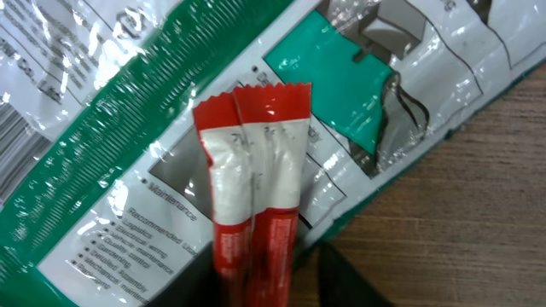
> Which side of the green packet at (107,213), right or left in the camera view, faces away from the barcode strip at (23,145)?
Right
> Sweeping right in the camera image, does the gripper travel away from or toward the green packet at (107,213)?
Away from
> To bring the barcode strip at (23,145) to the middle of the view, should the viewport pan right or left?
Left
